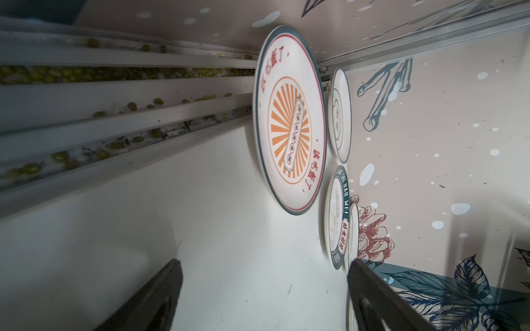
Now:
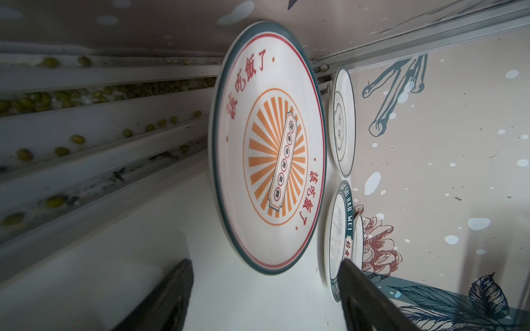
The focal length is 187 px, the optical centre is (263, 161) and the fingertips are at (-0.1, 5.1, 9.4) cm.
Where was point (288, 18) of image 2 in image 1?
[300, 24]
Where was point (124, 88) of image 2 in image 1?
[181, 70]
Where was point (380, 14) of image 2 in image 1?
[369, 23]
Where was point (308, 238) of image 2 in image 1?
[311, 201]
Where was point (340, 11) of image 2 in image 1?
[338, 20]
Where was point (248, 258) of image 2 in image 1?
[273, 191]
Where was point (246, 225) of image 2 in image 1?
[270, 170]
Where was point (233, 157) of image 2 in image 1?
[262, 120]
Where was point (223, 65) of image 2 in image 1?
[261, 52]
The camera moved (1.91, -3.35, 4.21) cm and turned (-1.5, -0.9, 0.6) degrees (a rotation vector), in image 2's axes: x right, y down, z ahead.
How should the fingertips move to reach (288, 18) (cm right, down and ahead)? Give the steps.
Same point in image 1: (300, 24)
Lens distortion: small
Corrected for the turn = (300, 24) rotated by (1.5, 0.9, -0.6) degrees = (302, 15)
Parallax in x = 302 − 288 = 14 px
Pixels from centre = 302 − 263 = 39 px
Depth = (focal length × move right − pixels from centre × move ahead) ÷ parallax = (187 × 1.91 − 39 × 4.21) ÷ 14 = (357.17 − 164.19) ÷ 14 = 192.98 ÷ 14 = 13.8 cm
Right of the camera ≈ 1.8 cm
Down from the camera ≈ -9.9 cm
From the fingertips = (right, down, depth) − fingertips = (1.8, -9.9, 13.8) − (-0.1, 5.1, 9.4) = (1.9, -15.0, 4.4) cm
Would closing now pinch that exact spot? no
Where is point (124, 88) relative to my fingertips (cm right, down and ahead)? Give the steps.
Same point in image 1: (181, 70)
Lens distortion: small
Corrected for the turn = (181, 70) rotated by (1.5, 0.9, -0.6) degrees = (182, 65)
Parallax in x = 182 − 124 = 58 px
Pixels from centre = 182 − 263 = -81 px
Depth = (focal length × move right − pixels from centre × move ahead) ÷ parallax = (187 × 1.91 − (-81) × 4.21) ÷ 58 = (357.17 − (-341.01)) ÷ 58 = 698.18 ÷ 58 = 12.0 cm
Right of the camera ≈ -9.0 cm
Down from the camera ≈ -4.4 cm
From the fingertips = (right, down, depth) − fingertips = (-9.0, -4.4, 12.0) − (-0.1, 5.1, 9.4) = (-8.9, -9.5, 2.6) cm
Would closing now pinch that exact spot? no
